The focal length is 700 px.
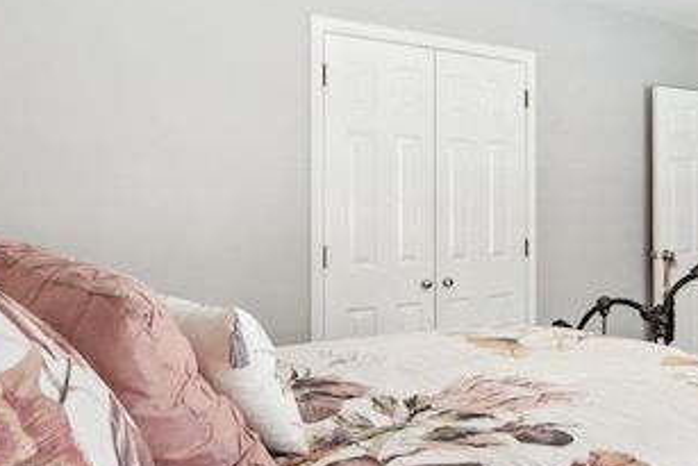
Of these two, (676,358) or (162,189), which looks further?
(162,189)

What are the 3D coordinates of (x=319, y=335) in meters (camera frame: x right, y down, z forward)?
(-0.11, 0.44, 3.15)

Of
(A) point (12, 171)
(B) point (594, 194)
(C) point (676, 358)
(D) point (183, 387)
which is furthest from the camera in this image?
(B) point (594, 194)

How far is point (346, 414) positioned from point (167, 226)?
1603 mm

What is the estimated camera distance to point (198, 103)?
2.89 meters

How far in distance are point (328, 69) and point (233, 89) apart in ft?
1.43

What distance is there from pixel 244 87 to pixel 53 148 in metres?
0.73

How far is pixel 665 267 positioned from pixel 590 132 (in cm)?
94

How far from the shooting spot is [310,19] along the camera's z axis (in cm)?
308

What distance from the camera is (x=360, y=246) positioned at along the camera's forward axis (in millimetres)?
3228

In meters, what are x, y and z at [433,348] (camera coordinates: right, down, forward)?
(0.25, 0.33, 2.02)

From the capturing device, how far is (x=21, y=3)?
2.62 m

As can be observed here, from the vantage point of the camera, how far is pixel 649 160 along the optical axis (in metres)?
3.99

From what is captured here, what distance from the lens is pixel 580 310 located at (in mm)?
3819

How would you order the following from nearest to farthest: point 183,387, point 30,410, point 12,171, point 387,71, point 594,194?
1. point 30,410
2. point 183,387
3. point 12,171
4. point 387,71
5. point 594,194

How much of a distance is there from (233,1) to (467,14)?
3.87 ft

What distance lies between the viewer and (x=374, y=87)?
10.6ft

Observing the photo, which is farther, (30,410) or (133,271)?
(133,271)

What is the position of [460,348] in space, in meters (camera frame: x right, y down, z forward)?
(0.33, 0.33, 2.00)

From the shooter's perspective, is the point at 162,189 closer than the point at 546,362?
No

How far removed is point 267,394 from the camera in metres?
1.23

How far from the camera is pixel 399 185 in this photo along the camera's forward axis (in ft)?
10.8

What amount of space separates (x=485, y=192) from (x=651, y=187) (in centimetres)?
122
